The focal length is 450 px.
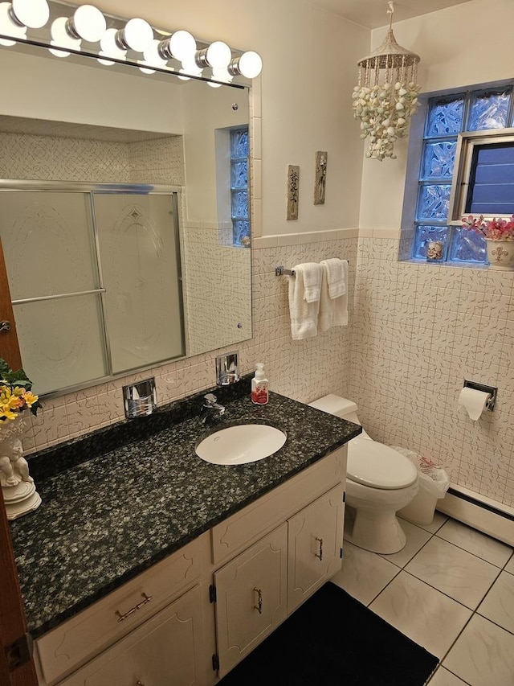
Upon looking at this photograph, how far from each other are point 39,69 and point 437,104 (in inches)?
69.9

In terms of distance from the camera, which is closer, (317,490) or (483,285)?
(317,490)

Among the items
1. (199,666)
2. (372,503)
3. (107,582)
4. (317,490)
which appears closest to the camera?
(107,582)

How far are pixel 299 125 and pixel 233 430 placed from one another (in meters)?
1.32

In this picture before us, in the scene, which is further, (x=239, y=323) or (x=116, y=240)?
(x=239, y=323)

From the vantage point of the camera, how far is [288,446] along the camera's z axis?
160 cm

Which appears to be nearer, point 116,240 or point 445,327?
point 116,240

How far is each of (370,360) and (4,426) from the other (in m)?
1.89

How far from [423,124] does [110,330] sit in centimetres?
177

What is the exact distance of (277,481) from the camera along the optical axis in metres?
1.42

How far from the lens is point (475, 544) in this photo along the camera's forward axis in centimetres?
220

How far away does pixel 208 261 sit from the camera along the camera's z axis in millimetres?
1778

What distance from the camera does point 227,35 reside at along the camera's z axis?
162 centimetres

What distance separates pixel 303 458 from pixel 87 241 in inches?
38.7

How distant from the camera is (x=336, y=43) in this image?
2006mm

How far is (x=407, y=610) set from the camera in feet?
6.07

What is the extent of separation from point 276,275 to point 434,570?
1502 mm

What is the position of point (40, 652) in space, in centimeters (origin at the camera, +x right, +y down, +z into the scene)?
(-46, 66, 96)

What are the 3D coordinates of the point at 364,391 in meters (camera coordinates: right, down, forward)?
(0.62, 0.28, 2.62)

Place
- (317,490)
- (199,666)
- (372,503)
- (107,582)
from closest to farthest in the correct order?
(107,582) → (199,666) → (317,490) → (372,503)

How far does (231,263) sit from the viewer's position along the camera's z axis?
6.12 ft

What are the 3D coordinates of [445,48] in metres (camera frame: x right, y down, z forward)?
(0.81, -1.26, 1.95)

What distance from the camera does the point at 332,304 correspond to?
7.20 feet
